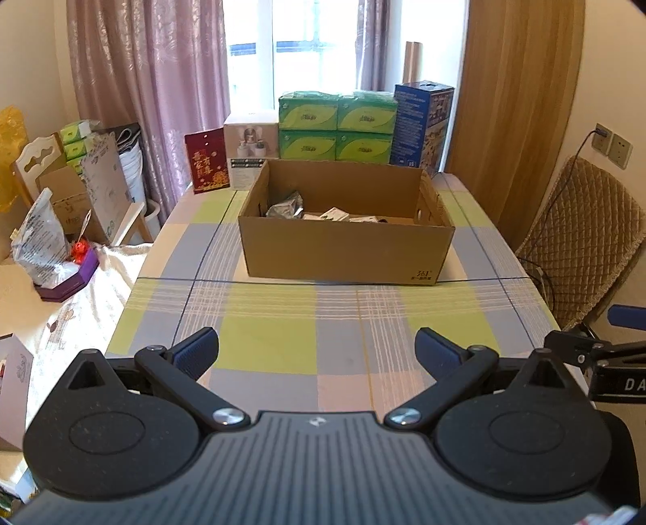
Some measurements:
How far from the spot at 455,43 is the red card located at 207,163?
About 749 mm
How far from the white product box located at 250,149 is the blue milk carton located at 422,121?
About 393 mm
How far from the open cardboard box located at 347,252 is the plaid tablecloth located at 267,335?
About 172 mm
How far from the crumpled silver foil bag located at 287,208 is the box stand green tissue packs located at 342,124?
About 227 mm
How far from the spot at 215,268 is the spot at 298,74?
About 1378 mm
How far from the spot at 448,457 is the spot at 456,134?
About 903 mm
